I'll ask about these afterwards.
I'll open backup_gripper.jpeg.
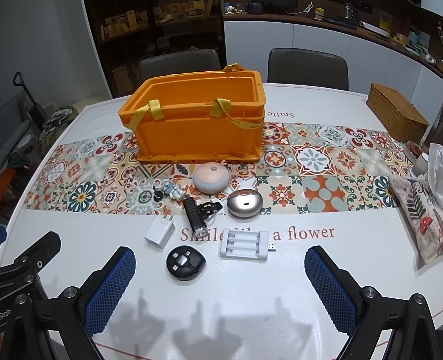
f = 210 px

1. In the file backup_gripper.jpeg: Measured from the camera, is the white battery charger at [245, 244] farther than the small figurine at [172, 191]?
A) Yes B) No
B) No
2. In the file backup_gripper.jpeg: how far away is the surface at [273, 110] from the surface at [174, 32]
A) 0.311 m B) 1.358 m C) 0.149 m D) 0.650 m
B) 1.358 m
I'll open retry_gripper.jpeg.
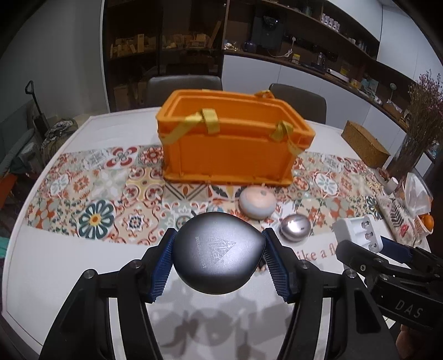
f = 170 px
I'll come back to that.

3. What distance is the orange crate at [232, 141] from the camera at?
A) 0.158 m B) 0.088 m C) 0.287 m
C) 0.287 m
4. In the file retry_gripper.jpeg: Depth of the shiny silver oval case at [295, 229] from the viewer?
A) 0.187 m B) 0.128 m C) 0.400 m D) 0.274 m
D) 0.274 m
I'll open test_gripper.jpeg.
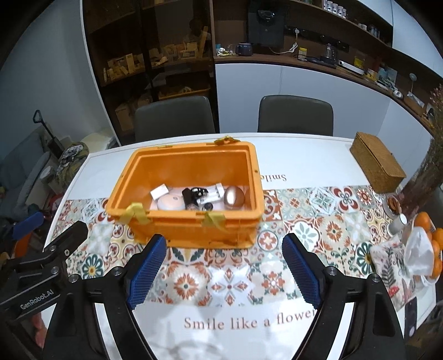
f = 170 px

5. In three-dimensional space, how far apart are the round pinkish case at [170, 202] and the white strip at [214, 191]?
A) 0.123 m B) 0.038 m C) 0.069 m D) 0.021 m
A) 0.123 m
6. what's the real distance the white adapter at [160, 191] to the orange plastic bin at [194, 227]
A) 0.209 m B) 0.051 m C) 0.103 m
A) 0.209 m
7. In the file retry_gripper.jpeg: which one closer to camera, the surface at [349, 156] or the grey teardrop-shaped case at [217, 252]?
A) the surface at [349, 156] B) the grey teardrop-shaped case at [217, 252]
B) the grey teardrop-shaped case at [217, 252]
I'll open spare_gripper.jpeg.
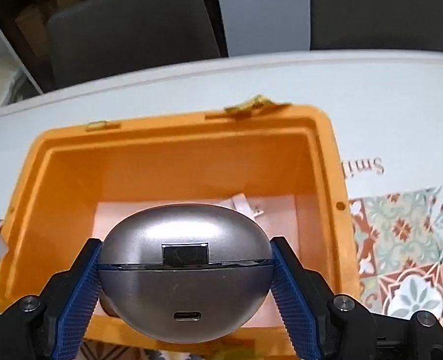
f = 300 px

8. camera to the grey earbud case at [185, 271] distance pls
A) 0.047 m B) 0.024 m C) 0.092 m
C) 0.092 m
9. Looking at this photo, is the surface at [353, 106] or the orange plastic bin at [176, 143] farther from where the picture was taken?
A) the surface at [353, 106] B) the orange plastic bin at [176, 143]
A) the surface at [353, 106]
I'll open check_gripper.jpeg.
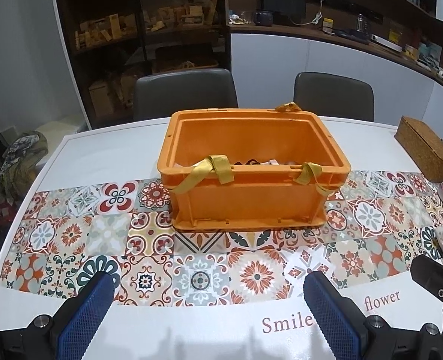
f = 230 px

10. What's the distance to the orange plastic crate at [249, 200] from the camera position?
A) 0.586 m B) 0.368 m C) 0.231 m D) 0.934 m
B) 0.368 m
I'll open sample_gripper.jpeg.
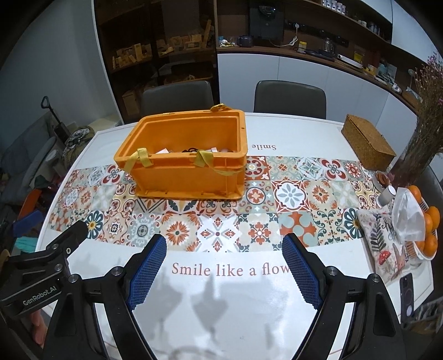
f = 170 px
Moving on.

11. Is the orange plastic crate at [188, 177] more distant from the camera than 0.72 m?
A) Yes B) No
B) No
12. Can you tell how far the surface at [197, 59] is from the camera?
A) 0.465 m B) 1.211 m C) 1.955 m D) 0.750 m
B) 1.211 m
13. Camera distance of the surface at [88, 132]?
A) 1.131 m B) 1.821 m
A) 1.131 m
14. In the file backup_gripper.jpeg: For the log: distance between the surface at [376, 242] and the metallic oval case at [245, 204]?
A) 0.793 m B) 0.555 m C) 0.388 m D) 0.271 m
D) 0.271 m
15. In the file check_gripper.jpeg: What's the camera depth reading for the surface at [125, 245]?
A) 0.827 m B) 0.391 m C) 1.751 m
B) 0.391 m
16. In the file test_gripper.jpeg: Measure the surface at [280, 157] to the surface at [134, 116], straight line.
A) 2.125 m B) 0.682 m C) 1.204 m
B) 0.682 m
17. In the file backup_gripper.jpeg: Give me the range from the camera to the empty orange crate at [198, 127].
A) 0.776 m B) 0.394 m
B) 0.394 m
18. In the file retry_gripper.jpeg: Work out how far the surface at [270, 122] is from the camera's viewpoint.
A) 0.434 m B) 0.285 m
A) 0.434 m
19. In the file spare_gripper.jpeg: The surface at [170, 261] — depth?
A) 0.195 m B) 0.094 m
B) 0.094 m
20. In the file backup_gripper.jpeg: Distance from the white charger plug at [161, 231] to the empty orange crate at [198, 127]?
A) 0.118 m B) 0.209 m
B) 0.209 m
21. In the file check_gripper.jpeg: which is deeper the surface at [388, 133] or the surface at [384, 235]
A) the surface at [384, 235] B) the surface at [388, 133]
B) the surface at [388, 133]
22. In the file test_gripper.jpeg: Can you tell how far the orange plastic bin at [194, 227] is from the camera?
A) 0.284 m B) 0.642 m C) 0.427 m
A) 0.284 m
